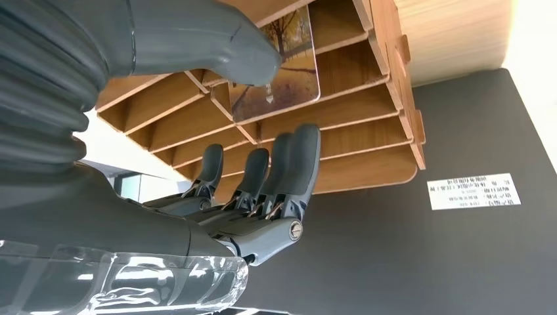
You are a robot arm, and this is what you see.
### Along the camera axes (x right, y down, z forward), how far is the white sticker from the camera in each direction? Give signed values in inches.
(7.3, 1.0, 9.7)

